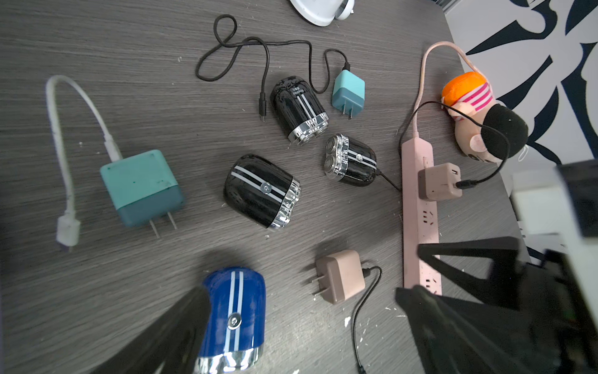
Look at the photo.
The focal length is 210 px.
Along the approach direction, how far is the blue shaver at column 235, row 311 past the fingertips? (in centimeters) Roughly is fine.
4 cm in the pointing direction.
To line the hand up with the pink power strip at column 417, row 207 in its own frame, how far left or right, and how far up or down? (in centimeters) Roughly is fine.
You'd move 16 cm right and 8 cm down.
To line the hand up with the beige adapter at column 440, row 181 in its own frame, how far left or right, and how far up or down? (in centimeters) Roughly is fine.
It's 18 cm right and 4 cm down.
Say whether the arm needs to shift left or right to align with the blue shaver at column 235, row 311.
Left, I think.
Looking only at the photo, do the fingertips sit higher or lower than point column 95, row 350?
In the photo, the fingertips appear higher than point column 95, row 350.
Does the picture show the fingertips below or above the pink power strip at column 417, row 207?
In the picture, the fingertips are below the pink power strip at column 417, row 207.
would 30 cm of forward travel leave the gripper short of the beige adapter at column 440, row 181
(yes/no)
no
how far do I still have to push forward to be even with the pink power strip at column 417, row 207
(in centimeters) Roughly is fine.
Still 19 cm.
